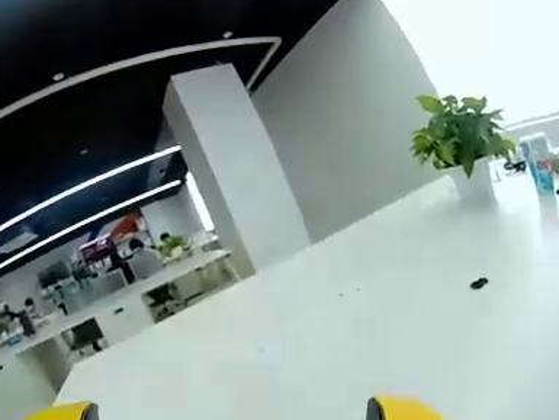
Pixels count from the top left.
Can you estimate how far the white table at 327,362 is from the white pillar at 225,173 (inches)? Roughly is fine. 95 in
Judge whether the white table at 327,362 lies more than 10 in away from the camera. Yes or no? yes
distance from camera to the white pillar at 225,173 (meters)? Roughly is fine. 2.68 m
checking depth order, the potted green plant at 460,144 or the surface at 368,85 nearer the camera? the potted green plant at 460,144
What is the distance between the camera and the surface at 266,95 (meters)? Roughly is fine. 3.57 m
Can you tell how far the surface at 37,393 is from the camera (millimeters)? 1475 mm
